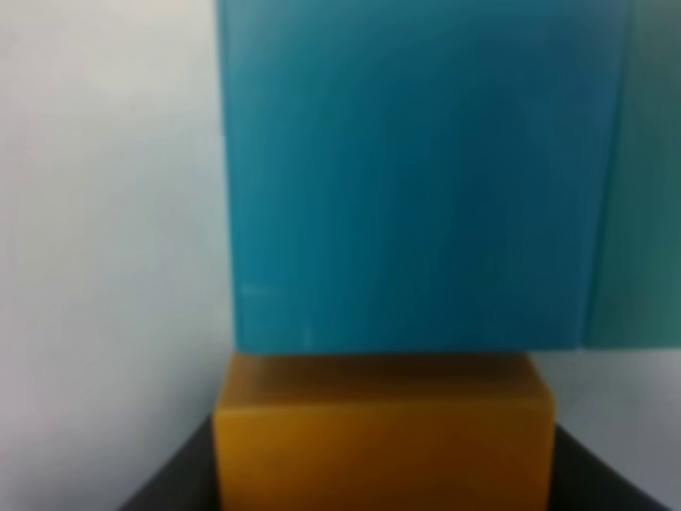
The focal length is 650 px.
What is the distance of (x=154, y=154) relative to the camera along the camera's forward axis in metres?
0.11

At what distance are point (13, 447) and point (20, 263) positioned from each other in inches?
1.43

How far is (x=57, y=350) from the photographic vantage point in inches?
4.83

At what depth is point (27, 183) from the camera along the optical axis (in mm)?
114

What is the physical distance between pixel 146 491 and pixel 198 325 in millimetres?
31

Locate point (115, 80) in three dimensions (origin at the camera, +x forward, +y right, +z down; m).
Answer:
(0.110, -0.038, -0.030)

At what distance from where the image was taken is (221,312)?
123 mm

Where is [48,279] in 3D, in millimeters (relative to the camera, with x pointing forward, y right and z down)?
(119, -54, 4)

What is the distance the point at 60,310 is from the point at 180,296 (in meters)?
0.02

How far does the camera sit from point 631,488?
0.10 metres

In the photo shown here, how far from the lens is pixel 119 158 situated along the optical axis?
0.11 meters

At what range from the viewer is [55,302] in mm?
120

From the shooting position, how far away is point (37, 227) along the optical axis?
4.58 inches

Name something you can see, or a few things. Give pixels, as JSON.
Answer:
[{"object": "teal-green block", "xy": [652, 181]}, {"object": "blue block", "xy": [415, 169]}, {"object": "orange block", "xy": [383, 437]}]

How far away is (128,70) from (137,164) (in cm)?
1.6
